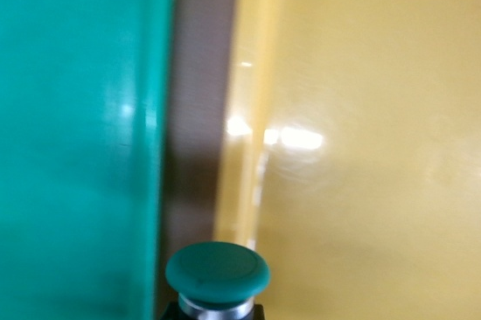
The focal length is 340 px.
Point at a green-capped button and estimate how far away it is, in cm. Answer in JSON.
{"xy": [214, 272], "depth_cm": 12.7}
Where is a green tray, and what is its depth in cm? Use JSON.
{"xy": [63, 69], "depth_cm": 19.7}
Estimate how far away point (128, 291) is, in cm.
21.9
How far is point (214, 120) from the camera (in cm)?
20.4
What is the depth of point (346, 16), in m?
0.198
